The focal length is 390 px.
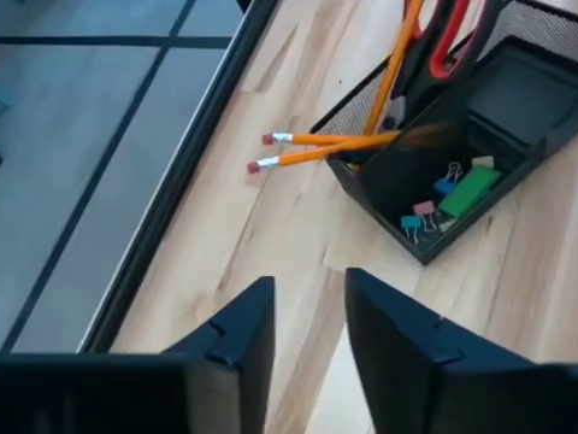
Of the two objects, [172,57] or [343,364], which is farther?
[172,57]

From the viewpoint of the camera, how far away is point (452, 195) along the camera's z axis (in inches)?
12.58

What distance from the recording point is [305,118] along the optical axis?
42.0 centimetres

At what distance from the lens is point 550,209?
29.7cm

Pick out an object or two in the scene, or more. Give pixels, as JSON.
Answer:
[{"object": "organizer", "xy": [497, 127]}]

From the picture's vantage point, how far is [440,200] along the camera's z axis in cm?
32.6

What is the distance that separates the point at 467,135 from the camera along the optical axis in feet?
1.033

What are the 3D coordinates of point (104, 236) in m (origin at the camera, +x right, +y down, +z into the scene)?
(-0.811, 0.087, 1.680)

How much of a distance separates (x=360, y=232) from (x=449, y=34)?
0.168 meters

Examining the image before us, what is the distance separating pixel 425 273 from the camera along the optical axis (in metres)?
0.314

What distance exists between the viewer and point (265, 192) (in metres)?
0.404

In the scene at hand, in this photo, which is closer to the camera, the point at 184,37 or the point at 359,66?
the point at 359,66

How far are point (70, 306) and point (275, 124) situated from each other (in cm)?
156.0

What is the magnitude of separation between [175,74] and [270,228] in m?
1.785

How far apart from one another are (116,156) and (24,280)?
724 millimetres

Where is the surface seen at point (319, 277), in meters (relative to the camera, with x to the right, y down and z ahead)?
(0.027, 0.054, 0.346)

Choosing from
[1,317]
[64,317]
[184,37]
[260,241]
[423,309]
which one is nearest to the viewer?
[423,309]

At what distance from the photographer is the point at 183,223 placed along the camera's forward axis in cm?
42.9
